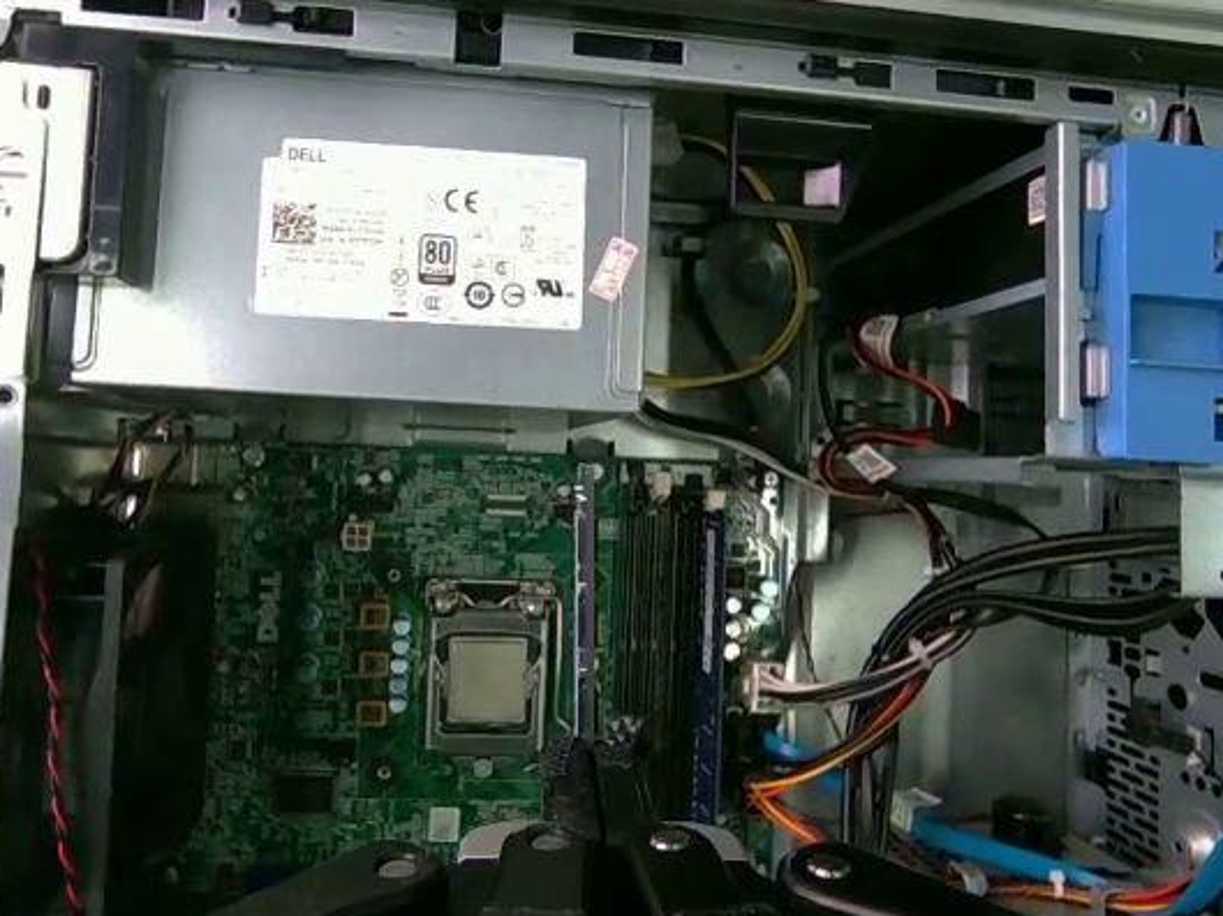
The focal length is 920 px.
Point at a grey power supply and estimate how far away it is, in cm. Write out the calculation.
Location: (382, 237)
Endpoints: (157, 223), (644, 249)
Size in the image = sqrt((644 - 157)^2 + (249 - 223)^2) = 488 px
Physical size ≈ 11.6 cm
Depth = focal length * physical size / size in the image = 920 * 11.6 / 488 = 21.9 cm
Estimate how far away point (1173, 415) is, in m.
0.227
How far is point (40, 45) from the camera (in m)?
0.202
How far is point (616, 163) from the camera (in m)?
0.226
